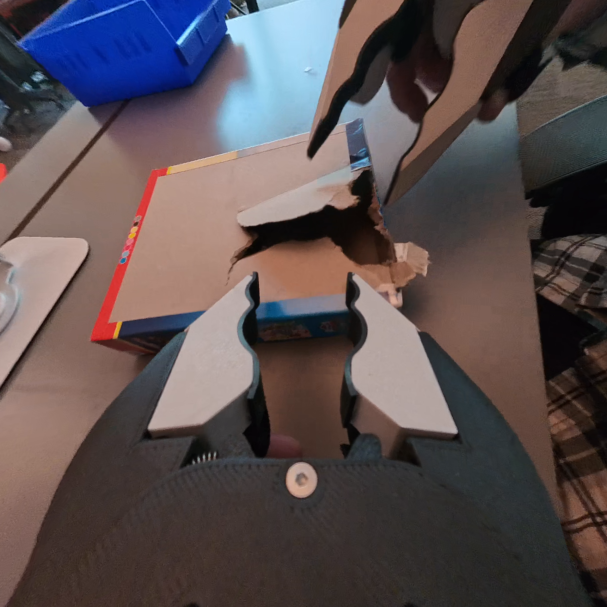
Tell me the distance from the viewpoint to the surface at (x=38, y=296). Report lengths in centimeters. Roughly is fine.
Approximately 28 cm
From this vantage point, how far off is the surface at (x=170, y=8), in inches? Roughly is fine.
Approximately 19 in
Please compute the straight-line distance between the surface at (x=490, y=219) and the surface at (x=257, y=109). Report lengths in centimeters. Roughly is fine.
Approximately 32 cm
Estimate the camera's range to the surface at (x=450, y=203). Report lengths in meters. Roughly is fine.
Approximately 0.21 m
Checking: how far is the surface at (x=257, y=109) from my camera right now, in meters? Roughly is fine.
Approximately 0.34 m
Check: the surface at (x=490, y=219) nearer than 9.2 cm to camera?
No
